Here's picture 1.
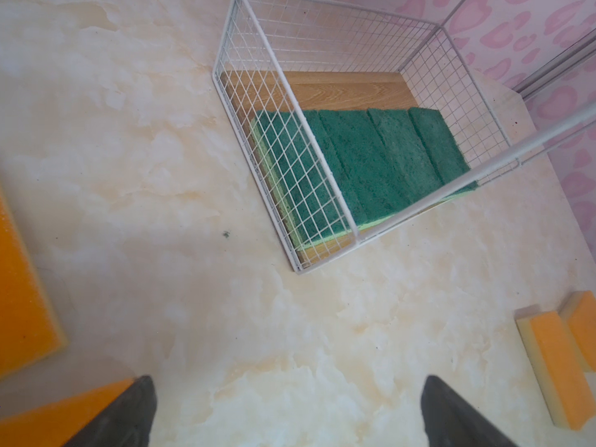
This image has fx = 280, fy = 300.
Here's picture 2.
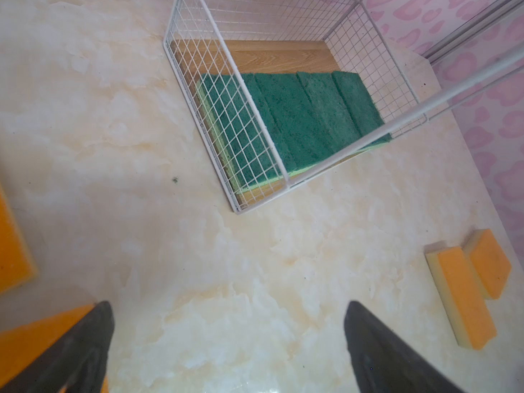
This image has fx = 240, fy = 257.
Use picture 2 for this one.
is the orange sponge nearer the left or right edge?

right

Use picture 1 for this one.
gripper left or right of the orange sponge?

left

